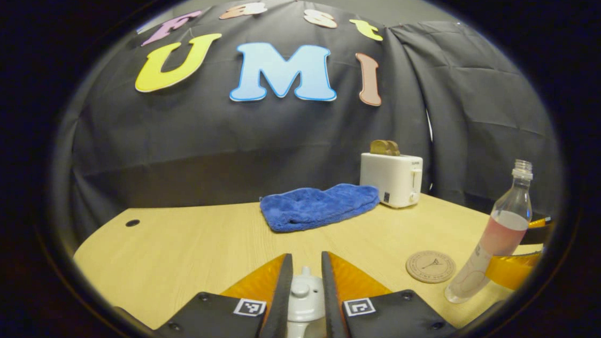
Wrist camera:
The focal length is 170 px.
distance from camera to the round coaster near 430,266: 0.172 metres
which nearer the point at 364,113 vs the white toaster near 390,178: the white toaster near 390,178
distance from camera to the teapot lid near 300,291: 0.081 metres
farther target (the point at 220,114, the point at 240,228): the point at 220,114
the blue cloth near 319,206 z distance from camera: 0.455 metres
